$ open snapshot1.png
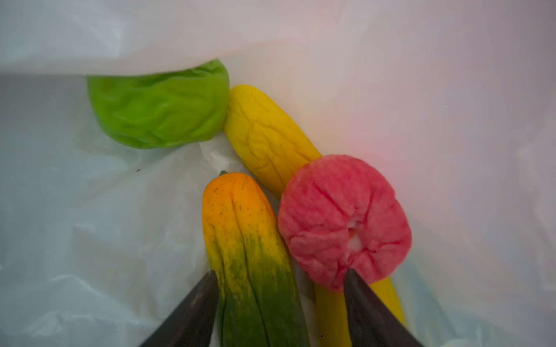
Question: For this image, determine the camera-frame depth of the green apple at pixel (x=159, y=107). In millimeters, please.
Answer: roughly 104 millimetres

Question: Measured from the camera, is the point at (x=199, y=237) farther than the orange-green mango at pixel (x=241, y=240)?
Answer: yes

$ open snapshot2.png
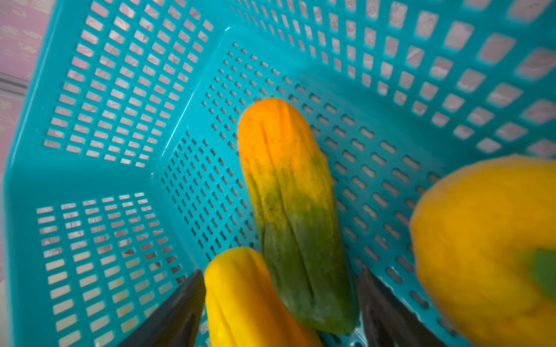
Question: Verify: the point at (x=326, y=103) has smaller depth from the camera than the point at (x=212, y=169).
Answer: yes

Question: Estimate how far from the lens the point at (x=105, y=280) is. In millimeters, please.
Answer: roughly 148 millimetres

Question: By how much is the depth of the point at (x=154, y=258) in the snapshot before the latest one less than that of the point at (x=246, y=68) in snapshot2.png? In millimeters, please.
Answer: 66 millimetres

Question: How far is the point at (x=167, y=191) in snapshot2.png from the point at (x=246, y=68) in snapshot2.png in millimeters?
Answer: roughly 152 millimetres

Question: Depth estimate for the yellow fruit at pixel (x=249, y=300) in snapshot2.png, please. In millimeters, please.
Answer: roughly 109 millimetres

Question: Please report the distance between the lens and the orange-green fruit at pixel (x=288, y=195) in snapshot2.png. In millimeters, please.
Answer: roughly 102 millimetres

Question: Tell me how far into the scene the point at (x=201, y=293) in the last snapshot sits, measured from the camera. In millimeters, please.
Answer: roughly 94 millimetres

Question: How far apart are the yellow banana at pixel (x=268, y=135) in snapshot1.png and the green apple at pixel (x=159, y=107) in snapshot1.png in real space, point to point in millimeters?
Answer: roughly 68 millimetres

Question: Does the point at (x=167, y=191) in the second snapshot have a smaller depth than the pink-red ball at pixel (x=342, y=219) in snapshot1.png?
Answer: no

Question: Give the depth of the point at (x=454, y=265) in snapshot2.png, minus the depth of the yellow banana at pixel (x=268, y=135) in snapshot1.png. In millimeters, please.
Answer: -74 millimetres

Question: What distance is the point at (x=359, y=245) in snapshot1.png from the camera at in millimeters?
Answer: roughly 96 millimetres

